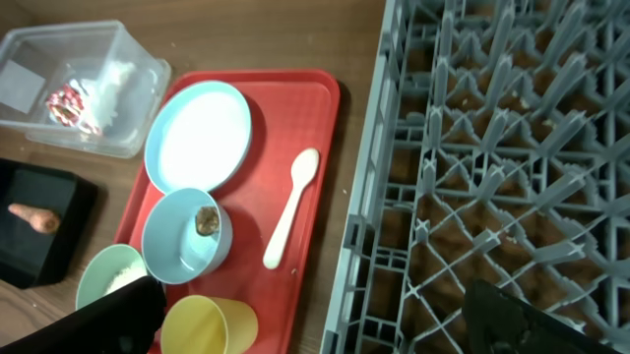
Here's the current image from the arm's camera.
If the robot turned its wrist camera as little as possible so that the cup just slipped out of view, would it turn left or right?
Right
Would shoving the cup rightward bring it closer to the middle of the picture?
Yes
